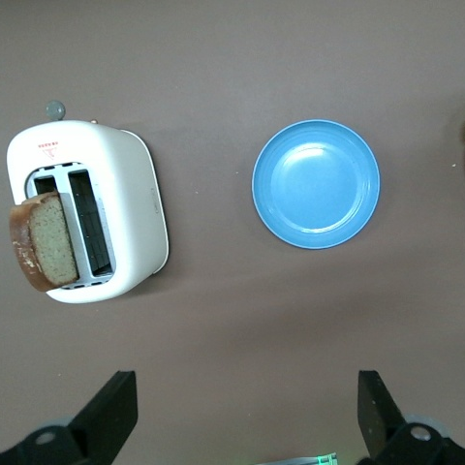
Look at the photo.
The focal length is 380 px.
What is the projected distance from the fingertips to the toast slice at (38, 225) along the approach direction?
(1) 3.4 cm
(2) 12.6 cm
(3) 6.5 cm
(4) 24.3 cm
4
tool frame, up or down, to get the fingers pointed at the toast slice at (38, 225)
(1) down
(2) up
2
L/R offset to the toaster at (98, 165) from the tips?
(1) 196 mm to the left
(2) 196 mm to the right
1
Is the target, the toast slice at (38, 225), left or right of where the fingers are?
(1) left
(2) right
1
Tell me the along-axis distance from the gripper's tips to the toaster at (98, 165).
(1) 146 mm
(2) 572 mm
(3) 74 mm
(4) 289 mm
4
